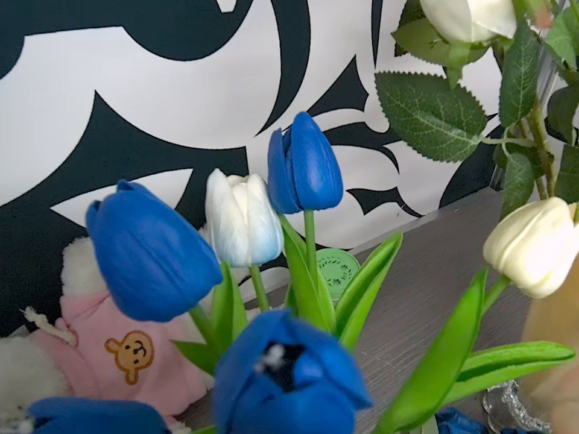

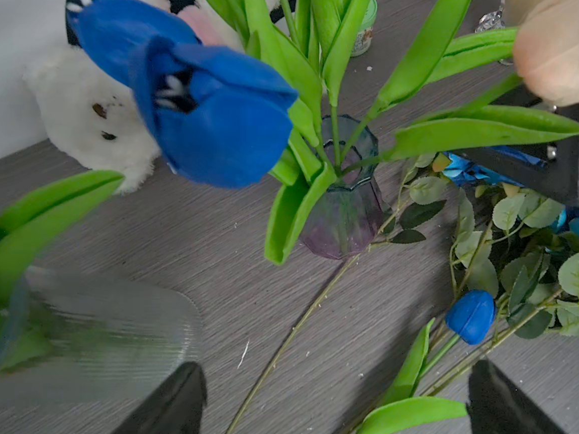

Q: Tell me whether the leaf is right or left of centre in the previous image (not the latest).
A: right
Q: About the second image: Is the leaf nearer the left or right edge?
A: right
